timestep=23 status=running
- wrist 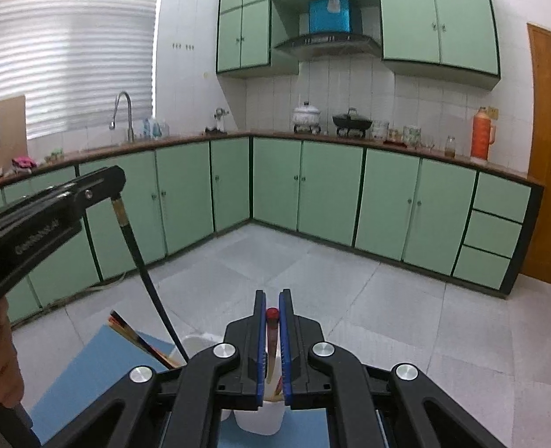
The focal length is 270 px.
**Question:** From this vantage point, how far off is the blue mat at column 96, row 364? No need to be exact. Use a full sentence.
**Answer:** The depth of the blue mat at column 96, row 364 is 0.4 metres.

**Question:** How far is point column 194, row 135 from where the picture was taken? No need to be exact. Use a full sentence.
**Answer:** The distance from the camera to point column 194, row 135 is 1.8 metres.

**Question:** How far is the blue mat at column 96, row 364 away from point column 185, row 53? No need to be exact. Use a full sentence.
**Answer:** Between the blue mat at column 96, row 364 and point column 185, row 53, the distance is 2.4 metres.

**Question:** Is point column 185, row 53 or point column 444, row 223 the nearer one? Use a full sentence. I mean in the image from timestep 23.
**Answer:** Depth-wise, of point column 185, row 53 and point column 444, row 223, the nearer is point column 444, row 223.

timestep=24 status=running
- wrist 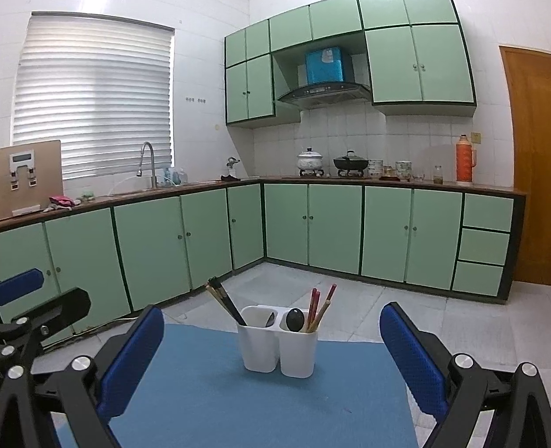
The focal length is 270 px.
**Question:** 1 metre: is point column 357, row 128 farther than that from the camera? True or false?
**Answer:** true

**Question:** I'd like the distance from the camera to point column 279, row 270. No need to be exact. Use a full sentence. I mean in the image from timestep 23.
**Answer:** The photo places point column 279, row 270 at a depth of 1.7 metres.

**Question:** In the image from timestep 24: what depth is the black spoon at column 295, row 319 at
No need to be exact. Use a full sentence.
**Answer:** Along the camera's viewing axis, the black spoon at column 295, row 319 is 0.5 metres out.

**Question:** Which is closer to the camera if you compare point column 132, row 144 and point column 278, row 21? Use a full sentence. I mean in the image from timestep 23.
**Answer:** Comparing how far point column 132, row 144 and point column 278, row 21 are from the camera, the nearer is point column 132, row 144.

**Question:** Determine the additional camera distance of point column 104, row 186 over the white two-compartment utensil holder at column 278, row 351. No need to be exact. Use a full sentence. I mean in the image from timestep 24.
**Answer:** Measured from the camera, point column 104, row 186 sits behind the white two-compartment utensil holder at column 278, row 351 by 1.3 metres.

